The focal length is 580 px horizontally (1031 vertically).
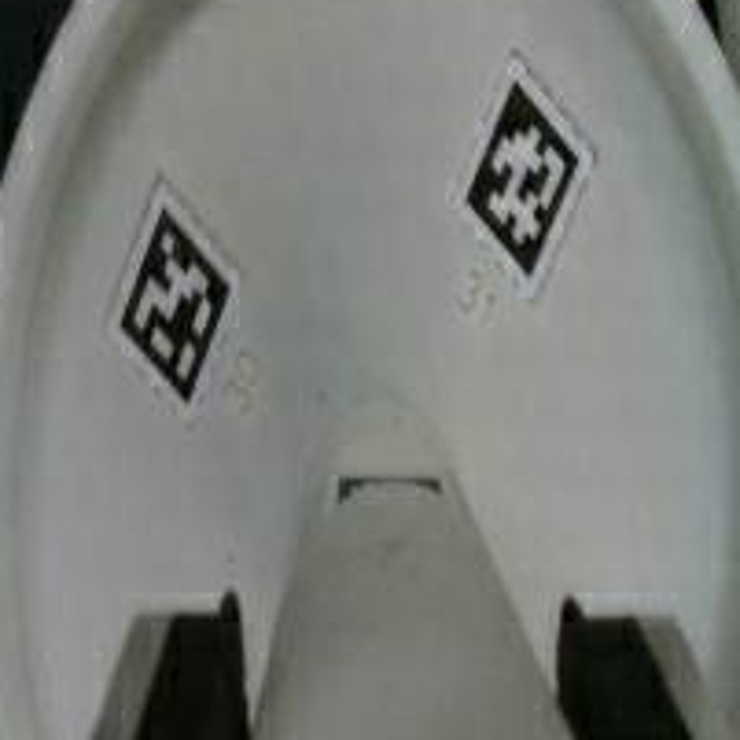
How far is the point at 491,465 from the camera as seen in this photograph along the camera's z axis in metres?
0.145

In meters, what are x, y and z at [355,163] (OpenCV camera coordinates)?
(-0.004, -0.028, 0.141)

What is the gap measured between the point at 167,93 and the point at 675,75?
11.8 cm

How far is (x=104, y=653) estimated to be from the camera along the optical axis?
150 millimetres

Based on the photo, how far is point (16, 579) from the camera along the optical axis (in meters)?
0.145

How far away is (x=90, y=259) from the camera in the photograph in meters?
0.143

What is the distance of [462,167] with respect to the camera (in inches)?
5.54

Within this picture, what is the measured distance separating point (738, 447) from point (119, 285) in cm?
15.2

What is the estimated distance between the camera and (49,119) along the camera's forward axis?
0.430 feet

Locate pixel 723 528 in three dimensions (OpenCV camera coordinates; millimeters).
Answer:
(85, 21, 142)

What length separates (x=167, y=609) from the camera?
0.491 ft

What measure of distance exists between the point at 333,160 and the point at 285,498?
4.9 centimetres

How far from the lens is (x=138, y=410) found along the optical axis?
146 millimetres

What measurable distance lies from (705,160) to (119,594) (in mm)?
154

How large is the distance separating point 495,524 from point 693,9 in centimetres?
7.9

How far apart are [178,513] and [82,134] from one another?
2.23 inches

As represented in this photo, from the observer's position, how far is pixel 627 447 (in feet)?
0.469

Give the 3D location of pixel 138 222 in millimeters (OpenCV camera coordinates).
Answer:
(-57, -20, 143)
